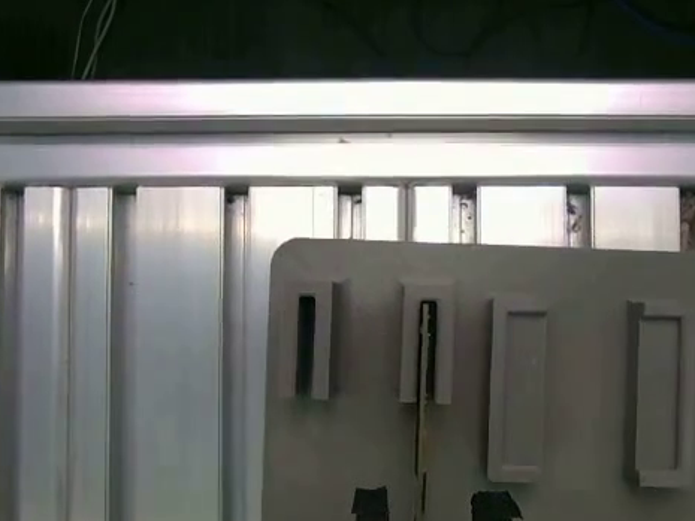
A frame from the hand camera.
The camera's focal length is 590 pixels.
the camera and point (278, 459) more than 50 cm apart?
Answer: Nope.
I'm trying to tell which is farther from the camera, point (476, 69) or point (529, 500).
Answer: Point (476, 69).
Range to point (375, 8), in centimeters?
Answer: ~106.4 cm.
